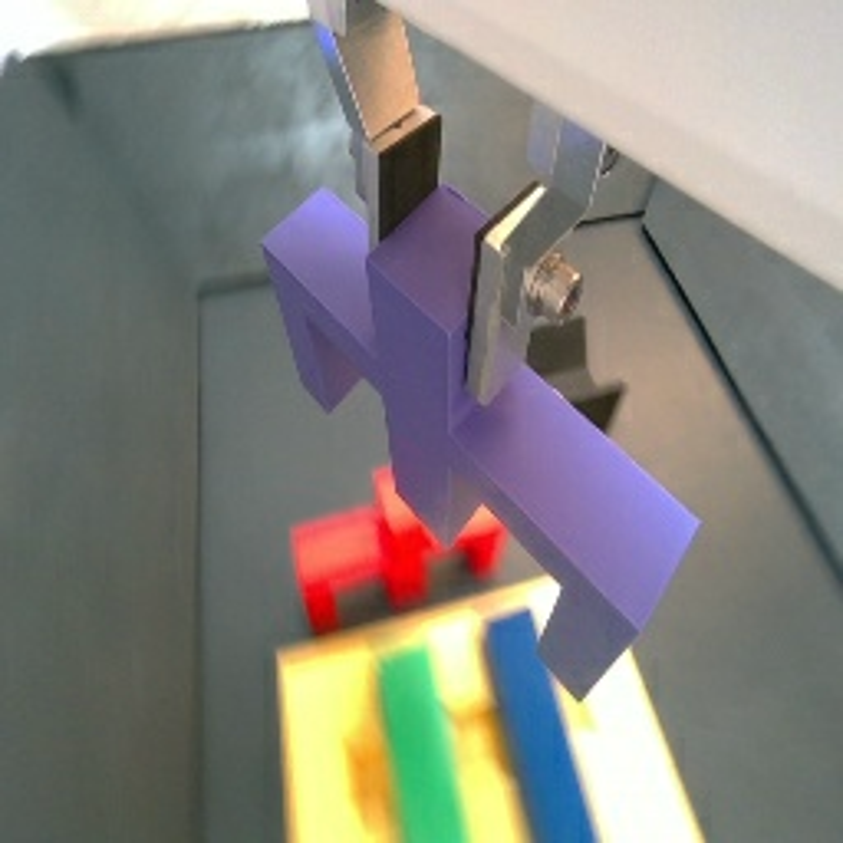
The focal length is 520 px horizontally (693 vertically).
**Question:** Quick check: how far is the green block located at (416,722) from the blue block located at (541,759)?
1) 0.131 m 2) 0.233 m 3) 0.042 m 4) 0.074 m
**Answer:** 4) 0.074 m

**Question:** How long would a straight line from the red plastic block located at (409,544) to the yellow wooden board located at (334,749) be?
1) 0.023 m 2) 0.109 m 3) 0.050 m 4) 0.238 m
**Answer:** 2) 0.109 m

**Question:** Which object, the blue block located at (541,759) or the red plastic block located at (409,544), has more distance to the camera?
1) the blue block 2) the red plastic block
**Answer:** 2) the red plastic block

